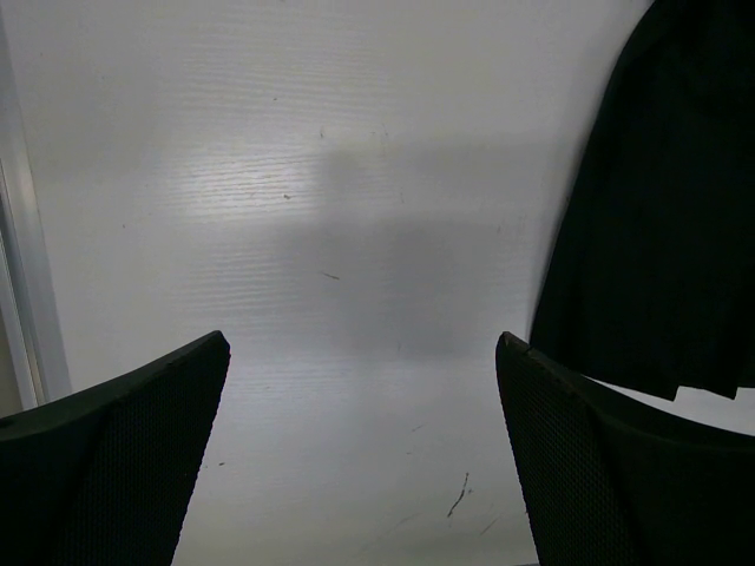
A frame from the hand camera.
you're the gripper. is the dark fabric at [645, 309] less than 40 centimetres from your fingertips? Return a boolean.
True
